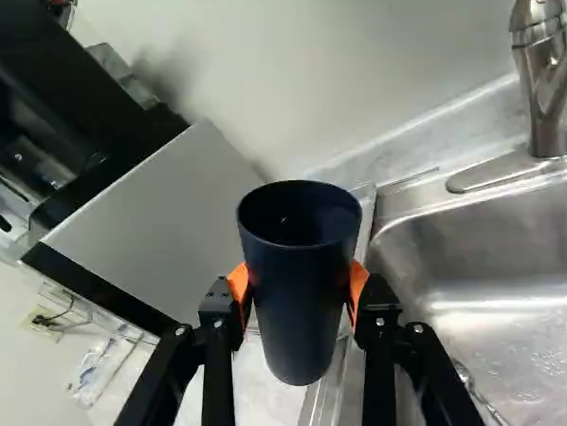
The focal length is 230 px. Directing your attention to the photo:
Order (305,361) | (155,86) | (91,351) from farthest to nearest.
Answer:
(91,351), (155,86), (305,361)

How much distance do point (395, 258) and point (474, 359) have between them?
0.19m

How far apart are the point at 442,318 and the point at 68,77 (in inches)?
28.93

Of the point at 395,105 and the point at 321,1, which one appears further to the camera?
the point at 395,105

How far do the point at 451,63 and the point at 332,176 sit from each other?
277mm

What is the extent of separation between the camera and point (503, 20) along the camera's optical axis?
0.950 ft

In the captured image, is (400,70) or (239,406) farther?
(400,70)

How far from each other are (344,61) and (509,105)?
26.5cm

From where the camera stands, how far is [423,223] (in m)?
0.36

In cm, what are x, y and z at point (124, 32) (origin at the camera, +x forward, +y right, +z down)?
(50.6, -33.4, -37.9)

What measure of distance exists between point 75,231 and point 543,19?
21.99 inches

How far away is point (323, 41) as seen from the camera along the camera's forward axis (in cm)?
38.8

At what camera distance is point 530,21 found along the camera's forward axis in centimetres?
20.9

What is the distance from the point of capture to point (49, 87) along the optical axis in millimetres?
341

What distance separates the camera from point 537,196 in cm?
27.4

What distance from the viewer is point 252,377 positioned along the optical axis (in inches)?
13.29

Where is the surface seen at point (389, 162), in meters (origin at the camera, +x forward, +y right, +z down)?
(0.451, 0.214, -0.101)

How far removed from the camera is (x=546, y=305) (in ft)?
1.01

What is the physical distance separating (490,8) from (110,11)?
0.67 meters

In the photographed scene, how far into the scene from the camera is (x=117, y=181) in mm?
339

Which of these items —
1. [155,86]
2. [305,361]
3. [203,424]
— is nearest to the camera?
[203,424]

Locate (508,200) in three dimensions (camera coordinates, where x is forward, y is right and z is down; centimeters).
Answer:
(29.1, 30.9, -1.7)

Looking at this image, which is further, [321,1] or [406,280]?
[406,280]
